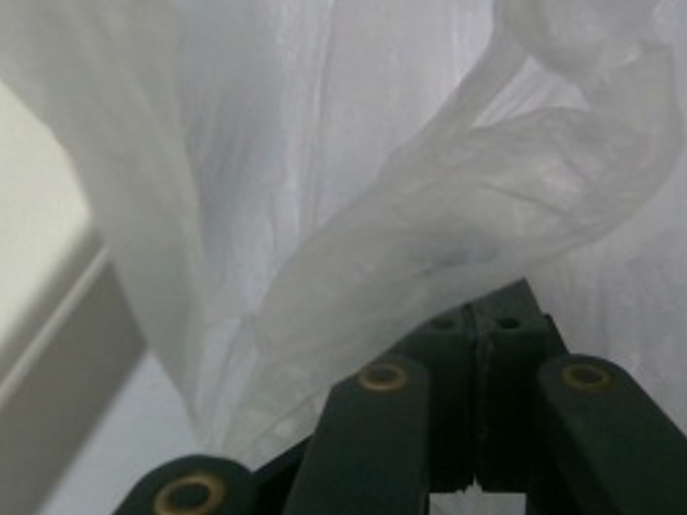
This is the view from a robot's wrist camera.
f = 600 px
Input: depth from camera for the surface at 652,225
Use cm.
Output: That's 14.8 cm.
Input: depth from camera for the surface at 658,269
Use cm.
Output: That's 14.7 cm.
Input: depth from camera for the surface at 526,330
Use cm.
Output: That's 7.9 cm.
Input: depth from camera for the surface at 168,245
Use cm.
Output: That's 14.2 cm.
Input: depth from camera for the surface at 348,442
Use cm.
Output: That's 6.3 cm.
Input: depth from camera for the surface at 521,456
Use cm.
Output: That's 8.0 cm.
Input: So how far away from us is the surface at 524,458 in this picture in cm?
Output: The depth is 8.0 cm.
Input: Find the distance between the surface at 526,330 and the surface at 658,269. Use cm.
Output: That's roughly 8.9 cm.
